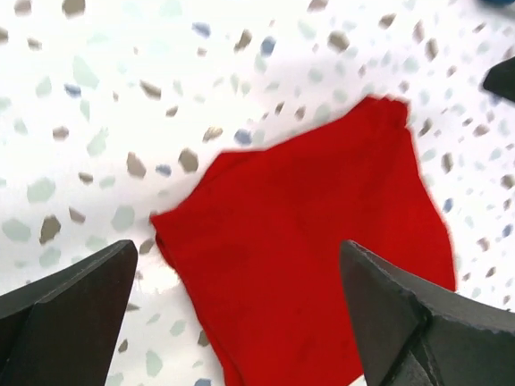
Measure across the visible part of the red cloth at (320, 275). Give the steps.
True size ≈ 20.2 cm
Endpoints: (271, 148), (359, 374)
Size in pixels = sqrt((359 - 271)^2 + (374 - 148)^2) = 243 px
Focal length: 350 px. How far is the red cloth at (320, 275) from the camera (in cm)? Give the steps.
Distance = focal length * true size / size in pixels = 350 * 20.2 / 243 = 29.1 cm
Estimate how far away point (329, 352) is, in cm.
28.4
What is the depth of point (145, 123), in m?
0.26
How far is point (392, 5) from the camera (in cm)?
33.8
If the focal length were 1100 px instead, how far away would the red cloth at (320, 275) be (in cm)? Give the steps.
Distance = focal length * true size / size in pixels = 1100 * 20.2 / 243 = 91.4 cm
